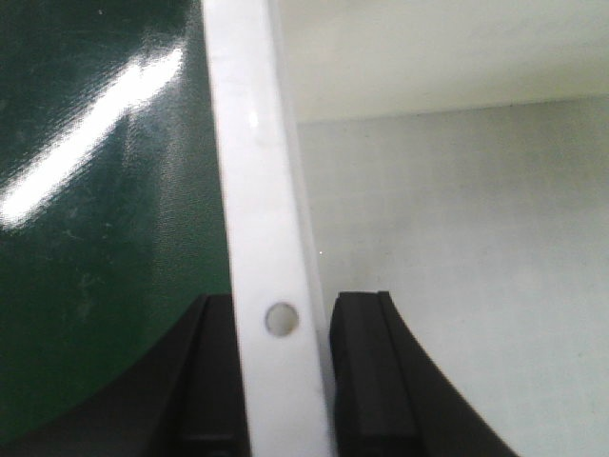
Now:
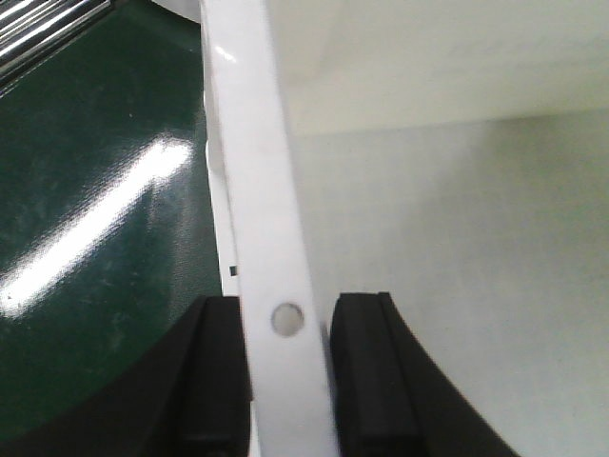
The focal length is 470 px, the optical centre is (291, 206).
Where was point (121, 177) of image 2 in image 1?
[88, 97]
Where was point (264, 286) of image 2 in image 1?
moved
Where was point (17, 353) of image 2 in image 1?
out of view
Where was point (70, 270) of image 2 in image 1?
[25, 217]
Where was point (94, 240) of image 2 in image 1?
[55, 179]
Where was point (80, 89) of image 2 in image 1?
out of view
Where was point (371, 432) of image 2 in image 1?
on the gripper
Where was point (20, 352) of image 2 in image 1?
out of view
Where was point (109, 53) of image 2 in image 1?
out of view
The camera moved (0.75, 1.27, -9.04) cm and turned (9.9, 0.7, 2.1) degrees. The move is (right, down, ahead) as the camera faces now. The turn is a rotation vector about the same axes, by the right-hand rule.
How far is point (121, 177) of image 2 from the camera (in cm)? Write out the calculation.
In image 1: (88, 97)
Lens distortion: small
Without the rotation = (88, 97) rotated by (-9.9, -0.7, -2.1) degrees = (84, 187)
Disparity in x = 84 - 121 = -37 px
Pixels from centre = 84 - 291 = -207 px
Depth = (focal length × move right - pixels from centre × move ahead) / disparity = (470 × 0.75 - (-207) × (-9.04)) / (-37) = (352.5 - 1871.28) / (-37) = -1518.78 / (-37) = 41.0 cm
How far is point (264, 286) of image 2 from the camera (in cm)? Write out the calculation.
In image 1: it moved, so can't triangulate
Depth by eye ≈ 9.6 cm
